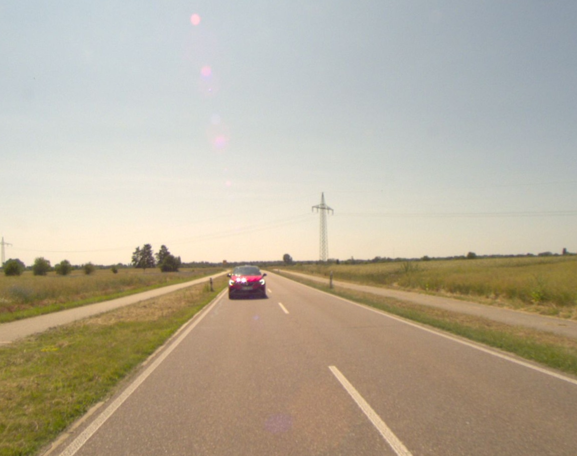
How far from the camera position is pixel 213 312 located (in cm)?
1662

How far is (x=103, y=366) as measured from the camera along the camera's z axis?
24.2 feet

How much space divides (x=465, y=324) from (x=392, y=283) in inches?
904

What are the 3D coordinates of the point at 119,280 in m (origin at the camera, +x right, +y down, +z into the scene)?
(-13.99, 4.31, 36.14)

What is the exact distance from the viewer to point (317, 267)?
7870 centimetres

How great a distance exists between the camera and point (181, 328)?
12.1 meters

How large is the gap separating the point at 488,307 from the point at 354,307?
6079 millimetres

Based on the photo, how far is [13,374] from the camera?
24.5 feet

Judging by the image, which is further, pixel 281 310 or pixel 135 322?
pixel 281 310

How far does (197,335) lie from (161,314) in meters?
5.93

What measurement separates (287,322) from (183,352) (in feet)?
15.8

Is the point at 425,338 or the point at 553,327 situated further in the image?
the point at 553,327

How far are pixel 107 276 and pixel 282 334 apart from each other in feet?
99.6

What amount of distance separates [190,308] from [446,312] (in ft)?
32.2

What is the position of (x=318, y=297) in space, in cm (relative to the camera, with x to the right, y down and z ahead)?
(139, 355, 2313)

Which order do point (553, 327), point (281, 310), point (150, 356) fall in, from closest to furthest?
point (150, 356) → point (553, 327) → point (281, 310)

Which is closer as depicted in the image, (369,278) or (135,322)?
(135,322)

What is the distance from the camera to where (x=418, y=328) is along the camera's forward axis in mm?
12217

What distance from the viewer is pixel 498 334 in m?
12.0

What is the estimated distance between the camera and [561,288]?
18.3 metres

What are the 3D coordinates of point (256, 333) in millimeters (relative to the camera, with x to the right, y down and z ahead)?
(-823, 2637, 11122)

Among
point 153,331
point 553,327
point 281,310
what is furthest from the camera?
point 281,310

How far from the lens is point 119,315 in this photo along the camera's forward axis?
647 inches
